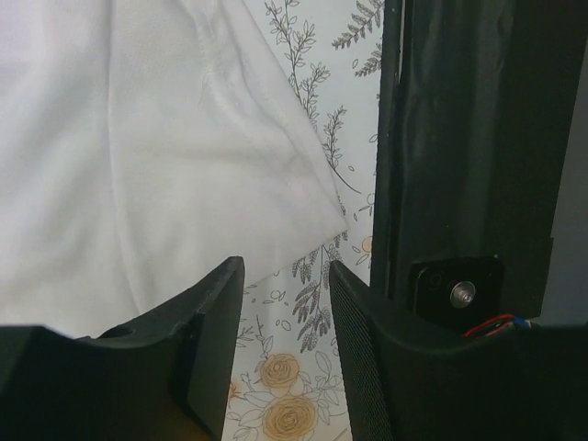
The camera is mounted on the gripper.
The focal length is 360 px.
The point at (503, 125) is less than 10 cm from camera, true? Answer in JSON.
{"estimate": false}

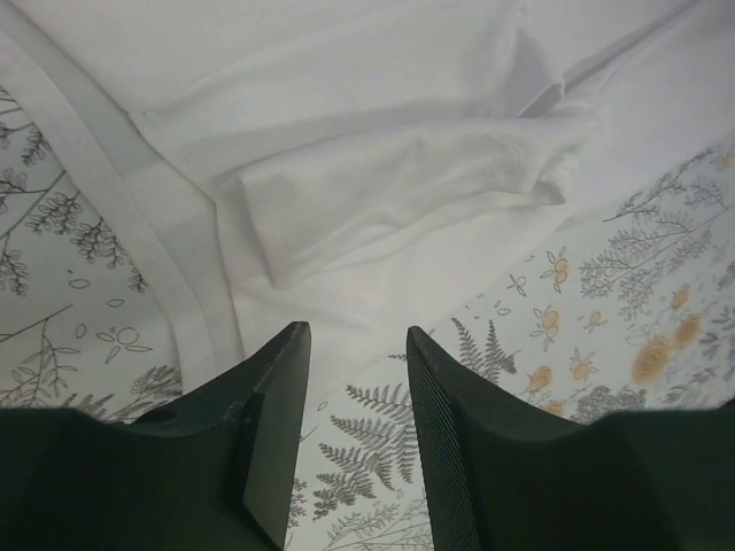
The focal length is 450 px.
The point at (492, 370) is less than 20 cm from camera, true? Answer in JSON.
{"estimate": false}

